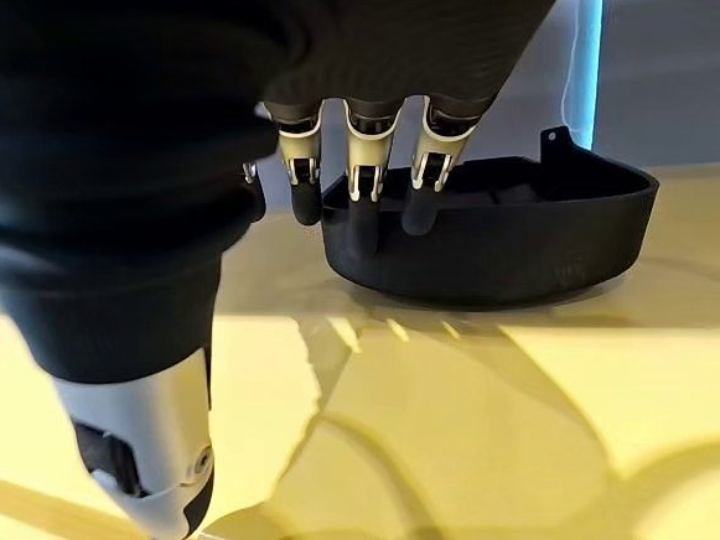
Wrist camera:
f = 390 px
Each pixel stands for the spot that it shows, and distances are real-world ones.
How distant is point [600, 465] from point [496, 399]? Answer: 1.3 in
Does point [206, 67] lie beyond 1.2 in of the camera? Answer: yep
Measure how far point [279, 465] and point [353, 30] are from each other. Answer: 4.7 in
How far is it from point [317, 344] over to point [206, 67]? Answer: 5.8 in
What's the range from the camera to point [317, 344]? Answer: 7.1 in
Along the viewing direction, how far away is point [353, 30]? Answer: 2.5 in
